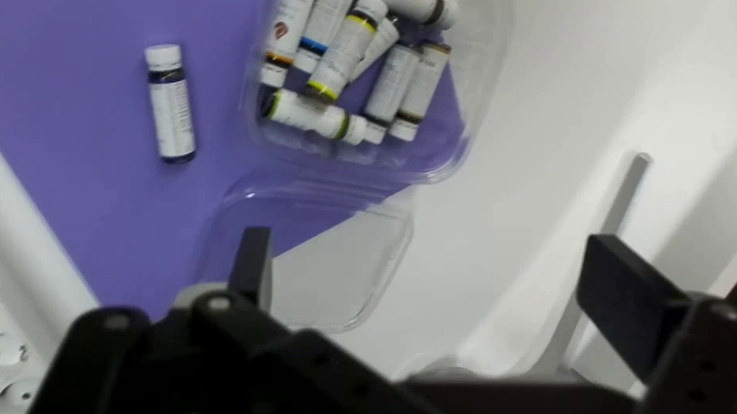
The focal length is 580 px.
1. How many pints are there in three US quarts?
6 pints
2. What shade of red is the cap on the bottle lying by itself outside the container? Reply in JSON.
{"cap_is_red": false, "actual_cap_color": "white"}
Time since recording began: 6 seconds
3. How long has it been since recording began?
6 seconds
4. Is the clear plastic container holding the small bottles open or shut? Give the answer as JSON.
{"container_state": "open"}
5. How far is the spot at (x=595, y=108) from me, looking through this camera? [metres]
0.572
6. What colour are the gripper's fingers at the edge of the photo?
Black
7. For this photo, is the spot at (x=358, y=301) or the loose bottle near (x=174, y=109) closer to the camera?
loose bottle near (x=174, y=109)
